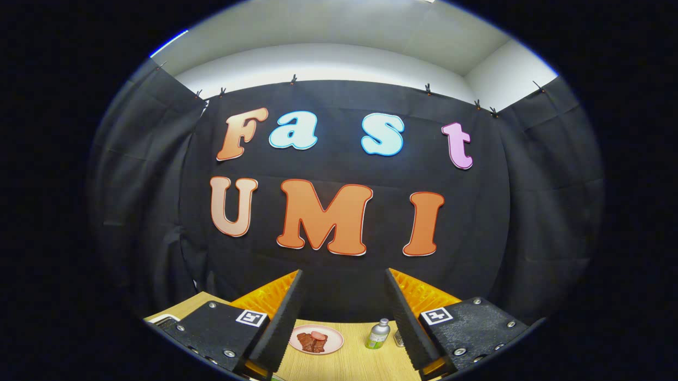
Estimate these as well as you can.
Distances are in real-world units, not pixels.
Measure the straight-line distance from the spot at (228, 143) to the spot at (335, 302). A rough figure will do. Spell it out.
one hundred four centimetres
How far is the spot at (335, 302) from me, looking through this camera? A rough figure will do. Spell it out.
sixty-one centimetres
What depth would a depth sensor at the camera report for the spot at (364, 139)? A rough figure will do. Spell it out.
seventy-seven centimetres
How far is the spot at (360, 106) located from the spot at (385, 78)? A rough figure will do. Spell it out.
forty-seven centimetres
